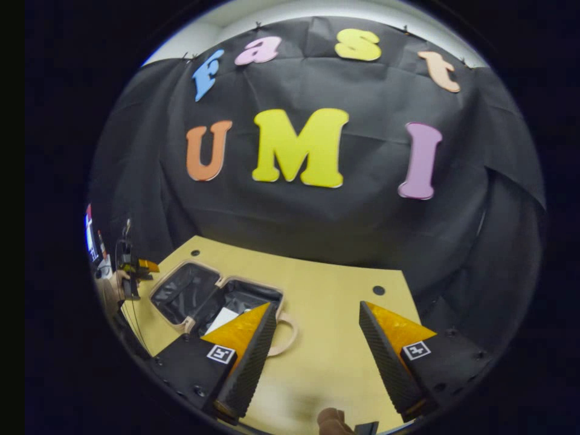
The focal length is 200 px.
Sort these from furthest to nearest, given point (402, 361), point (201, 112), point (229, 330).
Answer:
point (201, 112), point (229, 330), point (402, 361)

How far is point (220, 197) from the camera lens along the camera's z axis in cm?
85.0

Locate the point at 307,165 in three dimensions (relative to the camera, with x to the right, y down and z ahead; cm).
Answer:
(5.8, -21.5, 69.2)

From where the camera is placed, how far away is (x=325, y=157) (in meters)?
0.664

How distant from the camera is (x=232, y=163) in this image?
2.556 ft

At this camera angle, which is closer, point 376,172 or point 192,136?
point 376,172

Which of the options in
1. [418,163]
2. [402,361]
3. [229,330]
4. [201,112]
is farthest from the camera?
[201,112]

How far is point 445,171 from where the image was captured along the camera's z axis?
547mm

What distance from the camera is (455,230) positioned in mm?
602

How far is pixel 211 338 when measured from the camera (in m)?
0.092

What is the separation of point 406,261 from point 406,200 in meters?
0.302

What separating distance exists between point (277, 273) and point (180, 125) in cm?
94.5

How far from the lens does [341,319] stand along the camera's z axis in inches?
20.25

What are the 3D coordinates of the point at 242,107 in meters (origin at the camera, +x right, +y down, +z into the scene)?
(-0.209, -0.517, 0.690)

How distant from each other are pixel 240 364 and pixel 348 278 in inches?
28.19

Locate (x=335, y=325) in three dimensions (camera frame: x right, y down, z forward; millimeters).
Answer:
(126, 358, 488)

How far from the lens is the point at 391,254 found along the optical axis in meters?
0.717

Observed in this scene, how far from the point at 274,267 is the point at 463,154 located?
0.920 m

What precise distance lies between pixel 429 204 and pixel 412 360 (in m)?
0.735

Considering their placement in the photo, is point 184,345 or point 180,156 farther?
point 180,156

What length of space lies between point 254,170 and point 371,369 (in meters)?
0.843

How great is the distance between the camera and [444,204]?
1.935ft

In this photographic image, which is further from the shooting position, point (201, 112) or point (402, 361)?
point (201, 112)
